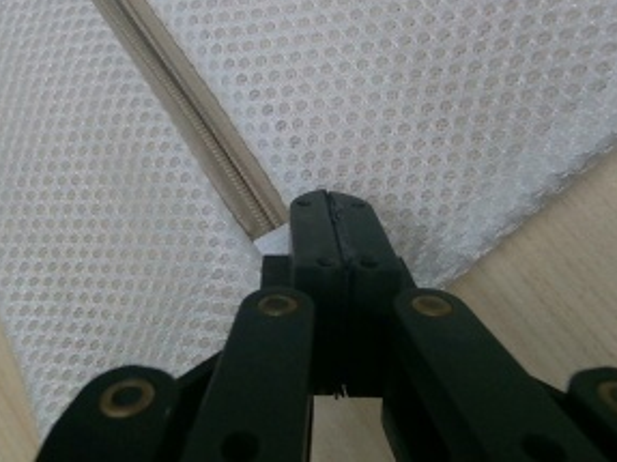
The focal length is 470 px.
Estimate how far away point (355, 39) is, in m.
0.114
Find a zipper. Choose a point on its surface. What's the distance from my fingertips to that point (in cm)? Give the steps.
Where the fingertips would meet: at (324, 231), depth ≈ 11.2 cm
Zipper: at (175, 84), depth ≈ 12.6 cm
Forward = object depth - fingertip depth = 12.6 - 11.2 = 1.4 cm
Right of the fingertips ≈ -3.9 cm
Down from the fingertips ≈ -3.9 cm
Distance = √(forward² + right² + down²) = √(1.4² + (-3.9)² + (-3.9)²) = 5.7 cm
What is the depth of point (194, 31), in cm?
12.6
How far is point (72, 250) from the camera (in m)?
0.132
